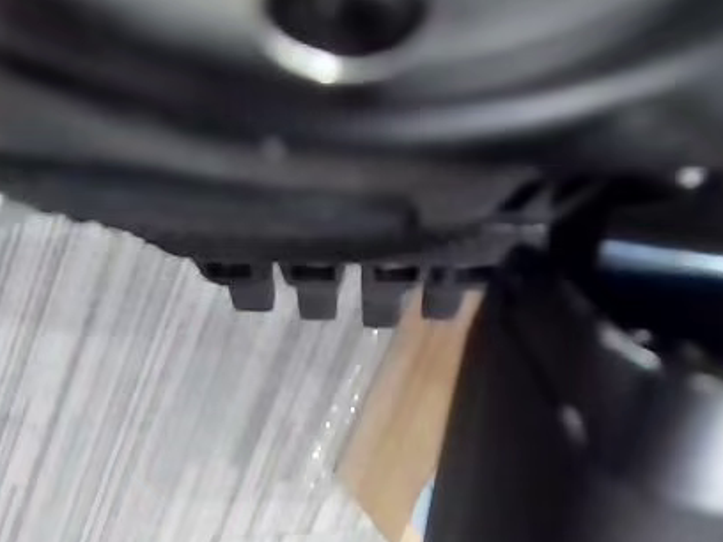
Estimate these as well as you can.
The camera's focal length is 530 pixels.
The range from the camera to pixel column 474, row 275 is 91 mm.
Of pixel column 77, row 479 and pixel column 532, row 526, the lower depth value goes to pixel column 532, row 526.
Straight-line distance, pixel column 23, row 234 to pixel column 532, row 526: 768 mm.
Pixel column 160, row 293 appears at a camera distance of 798 mm.
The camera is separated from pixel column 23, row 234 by 675 mm.
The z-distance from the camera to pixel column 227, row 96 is 48 mm.
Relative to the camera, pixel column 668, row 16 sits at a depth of 44 mm.
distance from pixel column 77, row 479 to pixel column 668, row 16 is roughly 985 mm
